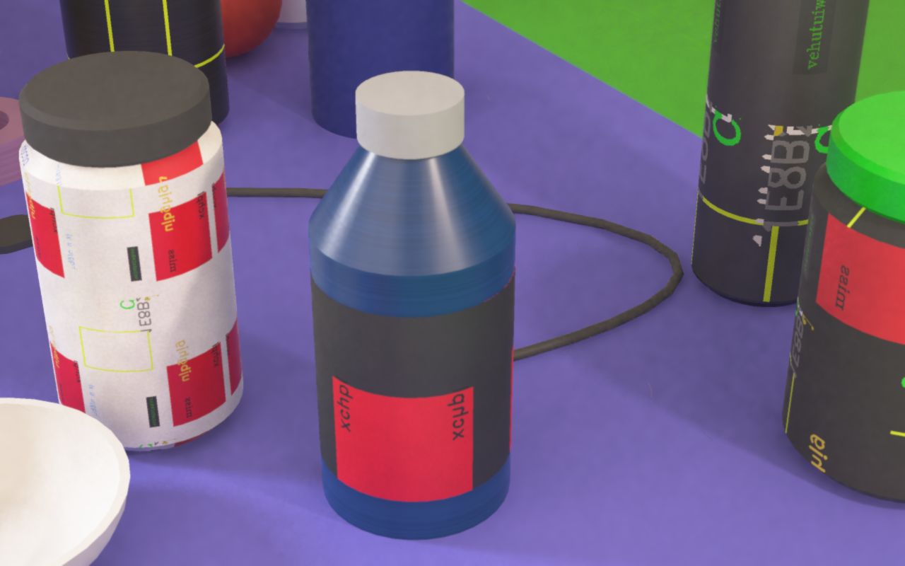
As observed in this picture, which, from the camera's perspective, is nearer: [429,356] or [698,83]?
[429,356]

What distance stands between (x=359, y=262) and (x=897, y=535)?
18.7cm

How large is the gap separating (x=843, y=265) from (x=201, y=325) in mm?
198

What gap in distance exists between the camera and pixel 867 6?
20.73 inches

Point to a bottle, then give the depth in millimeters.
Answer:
(413, 319), 422 millimeters

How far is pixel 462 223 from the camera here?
1.375 feet

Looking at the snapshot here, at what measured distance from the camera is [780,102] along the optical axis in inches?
20.86

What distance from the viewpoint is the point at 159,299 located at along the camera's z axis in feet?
1.532

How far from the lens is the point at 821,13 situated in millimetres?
513

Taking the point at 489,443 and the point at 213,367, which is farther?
the point at 213,367

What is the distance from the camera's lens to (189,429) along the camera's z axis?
19.49 inches

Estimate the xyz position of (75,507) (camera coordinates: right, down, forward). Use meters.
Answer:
(-0.115, 0.068, 0.465)

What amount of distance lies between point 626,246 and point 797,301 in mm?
141

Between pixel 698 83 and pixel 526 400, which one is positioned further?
pixel 698 83

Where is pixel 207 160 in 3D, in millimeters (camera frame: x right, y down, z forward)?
(-74, -37, 461)

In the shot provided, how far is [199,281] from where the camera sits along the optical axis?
0.473m

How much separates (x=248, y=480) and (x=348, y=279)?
99mm

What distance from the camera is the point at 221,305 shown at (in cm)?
48.7
